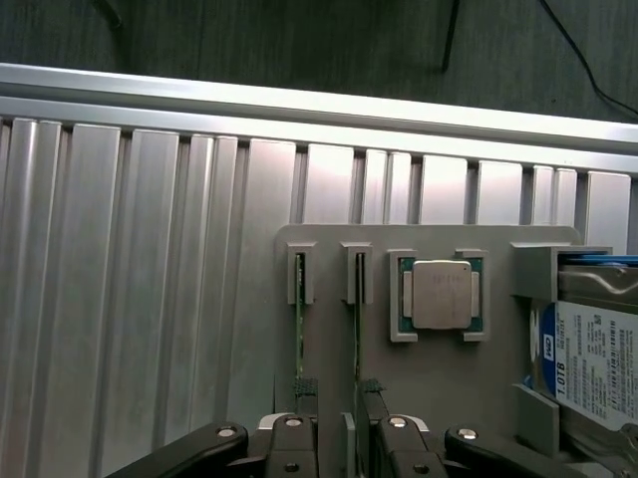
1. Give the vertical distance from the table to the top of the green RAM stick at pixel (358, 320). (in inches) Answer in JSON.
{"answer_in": 1.4}
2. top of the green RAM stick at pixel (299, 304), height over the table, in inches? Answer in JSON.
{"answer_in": 1.3}
